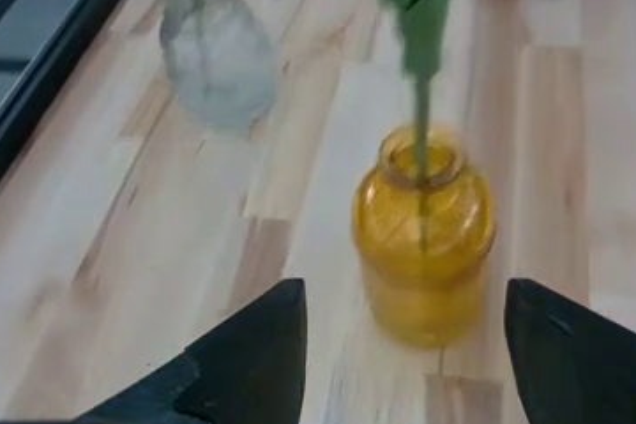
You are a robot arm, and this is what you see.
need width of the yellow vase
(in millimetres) 59 millimeters
